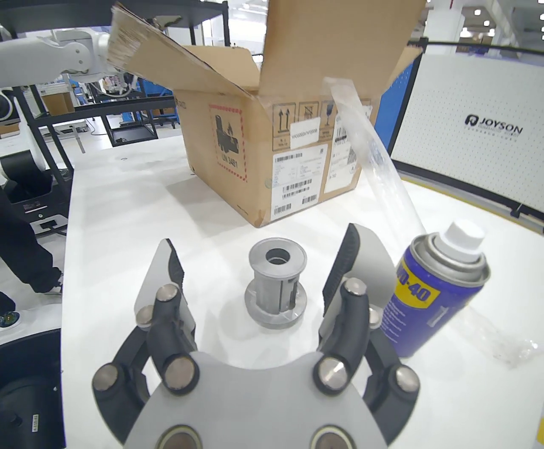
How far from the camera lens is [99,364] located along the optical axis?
0.16 metres

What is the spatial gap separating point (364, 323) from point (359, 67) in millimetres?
287

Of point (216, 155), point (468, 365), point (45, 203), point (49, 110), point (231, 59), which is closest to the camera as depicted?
point (468, 365)

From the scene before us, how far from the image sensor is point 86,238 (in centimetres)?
28.8

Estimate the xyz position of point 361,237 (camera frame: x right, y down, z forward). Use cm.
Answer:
(4.2, 0.5, 8.9)

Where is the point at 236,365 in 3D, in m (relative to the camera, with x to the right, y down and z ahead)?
(-0.023, 0.108, 0.160)

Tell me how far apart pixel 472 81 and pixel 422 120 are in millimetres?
423

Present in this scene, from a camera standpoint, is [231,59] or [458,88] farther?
[458,88]

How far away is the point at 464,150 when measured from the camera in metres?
1.60

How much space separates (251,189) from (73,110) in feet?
3.21

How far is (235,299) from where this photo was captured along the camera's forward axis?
0.682 ft

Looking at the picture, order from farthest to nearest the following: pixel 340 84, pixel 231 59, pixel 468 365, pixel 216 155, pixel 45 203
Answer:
pixel 45 203
pixel 231 59
pixel 216 155
pixel 340 84
pixel 468 365

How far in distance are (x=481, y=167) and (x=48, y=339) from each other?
269.3 cm

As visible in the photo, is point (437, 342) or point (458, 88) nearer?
point (437, 342)

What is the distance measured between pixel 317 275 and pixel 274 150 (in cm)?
15.4

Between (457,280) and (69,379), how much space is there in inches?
10.91

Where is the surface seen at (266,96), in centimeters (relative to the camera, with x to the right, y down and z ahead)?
(0.0, -13.2, 20.2)

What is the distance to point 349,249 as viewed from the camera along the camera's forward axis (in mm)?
93

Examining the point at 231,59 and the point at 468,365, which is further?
the point at 231,59

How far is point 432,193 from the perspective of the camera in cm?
38.0

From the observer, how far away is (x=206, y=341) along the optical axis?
0.578 ft

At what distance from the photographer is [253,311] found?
0.18 m

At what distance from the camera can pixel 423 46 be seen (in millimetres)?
1511
